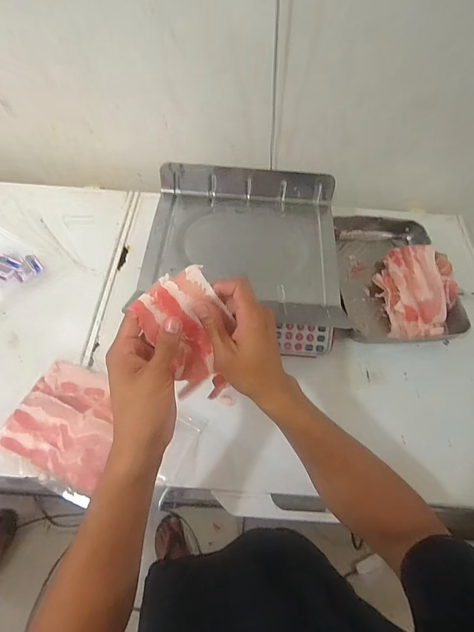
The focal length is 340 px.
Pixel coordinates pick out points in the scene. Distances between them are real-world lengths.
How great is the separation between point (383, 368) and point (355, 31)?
0.601 meters

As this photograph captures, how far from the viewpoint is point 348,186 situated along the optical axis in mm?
833

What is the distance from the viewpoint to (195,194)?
691 millimetres

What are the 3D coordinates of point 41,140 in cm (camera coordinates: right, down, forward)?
(-47.5, -42.7, 82.3)

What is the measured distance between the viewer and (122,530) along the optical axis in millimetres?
312

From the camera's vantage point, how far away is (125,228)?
777 millimetres

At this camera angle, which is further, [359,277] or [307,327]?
[359,277]

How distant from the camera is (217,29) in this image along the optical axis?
0.612 metres

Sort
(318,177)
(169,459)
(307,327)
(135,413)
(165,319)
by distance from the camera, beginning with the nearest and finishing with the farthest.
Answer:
(135,413)
(165,319)
(169,459)
(307,327)
(318,177)

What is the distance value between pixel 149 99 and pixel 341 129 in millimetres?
412

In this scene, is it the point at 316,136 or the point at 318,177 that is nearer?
the point at 318,177

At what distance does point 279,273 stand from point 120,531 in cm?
44.8

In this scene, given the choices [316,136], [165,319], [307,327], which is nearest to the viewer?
[165,319]

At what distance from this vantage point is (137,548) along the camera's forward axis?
0.338m

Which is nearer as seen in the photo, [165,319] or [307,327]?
[165,319]

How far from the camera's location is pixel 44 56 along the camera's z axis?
2.203 ft

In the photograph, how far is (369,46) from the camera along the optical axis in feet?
1.999

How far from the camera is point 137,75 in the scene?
2.240 ft

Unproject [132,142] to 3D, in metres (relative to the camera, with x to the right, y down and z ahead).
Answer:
(-0.248, -0.414, 0.807)

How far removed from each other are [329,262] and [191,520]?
4.022ft

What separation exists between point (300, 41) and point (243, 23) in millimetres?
107

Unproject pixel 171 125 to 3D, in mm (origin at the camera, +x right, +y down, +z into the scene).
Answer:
(-149, -432, 765)

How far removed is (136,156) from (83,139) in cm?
12.2
